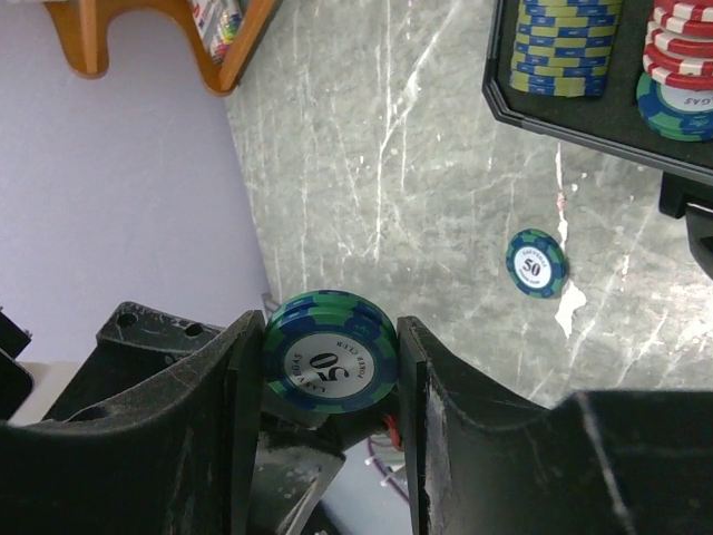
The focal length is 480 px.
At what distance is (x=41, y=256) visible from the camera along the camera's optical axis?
1.904ft

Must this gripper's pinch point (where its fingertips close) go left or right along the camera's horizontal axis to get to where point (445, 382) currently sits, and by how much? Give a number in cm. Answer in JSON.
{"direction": "right", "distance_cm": 2.3}

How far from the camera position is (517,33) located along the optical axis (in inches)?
7.31

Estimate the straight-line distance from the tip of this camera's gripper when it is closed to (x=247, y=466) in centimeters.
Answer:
4.8

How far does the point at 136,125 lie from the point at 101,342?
1.630ft

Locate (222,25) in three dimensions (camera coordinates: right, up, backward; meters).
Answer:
(-0.137, 0.247, -0.489)

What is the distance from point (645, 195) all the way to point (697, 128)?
0.084m

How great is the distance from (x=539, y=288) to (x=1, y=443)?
286 mm

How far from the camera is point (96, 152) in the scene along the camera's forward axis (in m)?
0.593

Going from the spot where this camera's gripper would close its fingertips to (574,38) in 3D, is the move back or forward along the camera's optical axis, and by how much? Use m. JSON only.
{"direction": "forward", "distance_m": 0.019}

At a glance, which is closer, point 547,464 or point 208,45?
point 547,464

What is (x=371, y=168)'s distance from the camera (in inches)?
16.08

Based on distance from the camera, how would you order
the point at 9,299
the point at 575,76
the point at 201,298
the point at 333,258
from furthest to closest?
the point at 201,298, the point at 9,299, the point at 333,258, the point at 575,76

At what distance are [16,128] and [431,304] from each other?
1.678 feet

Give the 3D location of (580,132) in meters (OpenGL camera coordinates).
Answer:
(0.089, 0.054, -0.191)

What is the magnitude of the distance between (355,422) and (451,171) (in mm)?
280

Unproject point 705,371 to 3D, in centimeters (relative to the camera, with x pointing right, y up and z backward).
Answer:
(16.7, -5.0, -23.0)

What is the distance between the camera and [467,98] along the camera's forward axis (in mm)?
299

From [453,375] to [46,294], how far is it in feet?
2.094

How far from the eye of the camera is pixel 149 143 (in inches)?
24.61

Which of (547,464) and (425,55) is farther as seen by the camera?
(425,55)

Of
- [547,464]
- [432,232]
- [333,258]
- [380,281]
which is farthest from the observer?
[333,258]

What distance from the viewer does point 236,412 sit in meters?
0.107

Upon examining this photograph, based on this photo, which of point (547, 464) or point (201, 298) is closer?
point (547, 464)

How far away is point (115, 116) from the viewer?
59.8 centimetres

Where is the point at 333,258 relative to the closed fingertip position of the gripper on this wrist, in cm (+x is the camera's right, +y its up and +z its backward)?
(-1.8, 2.8, -37.1)

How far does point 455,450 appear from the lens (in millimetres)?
70
